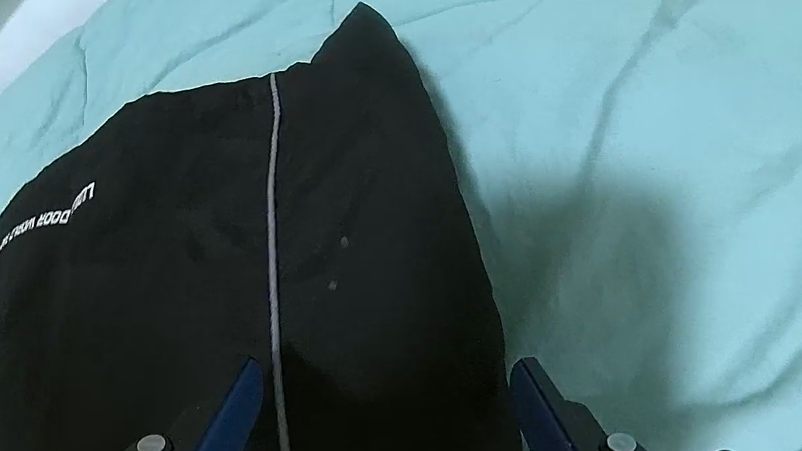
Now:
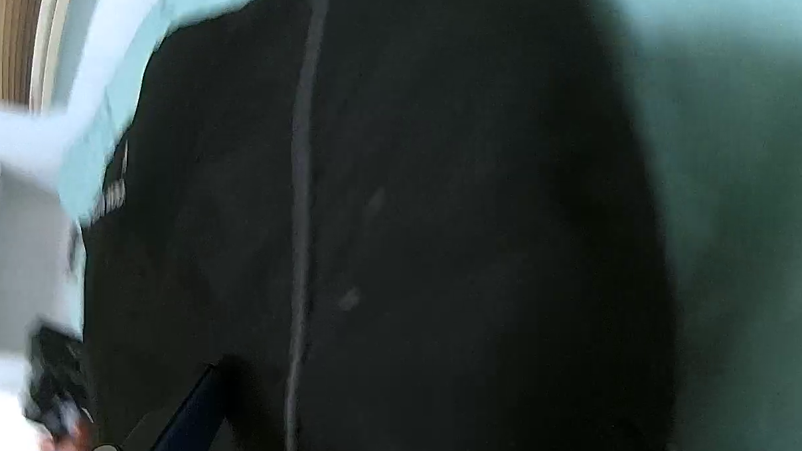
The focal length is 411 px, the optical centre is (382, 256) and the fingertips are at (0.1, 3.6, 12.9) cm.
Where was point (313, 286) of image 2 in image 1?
[282, 287]
